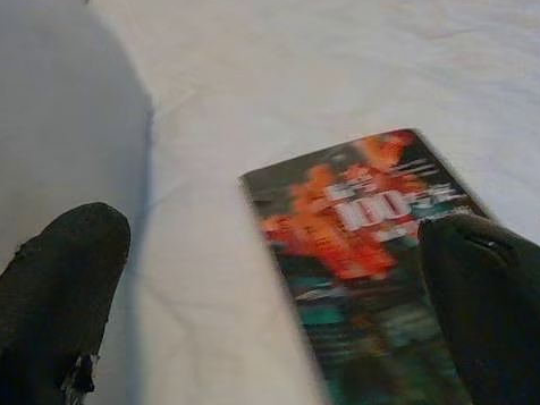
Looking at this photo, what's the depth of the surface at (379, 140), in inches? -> Roughly 14.1 in
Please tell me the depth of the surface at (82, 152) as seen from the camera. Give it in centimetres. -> Roughly 23.5 cm
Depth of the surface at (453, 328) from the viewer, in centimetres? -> Roughly 8.8 cm
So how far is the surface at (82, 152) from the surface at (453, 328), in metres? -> Roughly 0.203 m
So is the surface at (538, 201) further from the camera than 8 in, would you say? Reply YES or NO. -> YES
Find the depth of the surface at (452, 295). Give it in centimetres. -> Roughly 8.9 cm
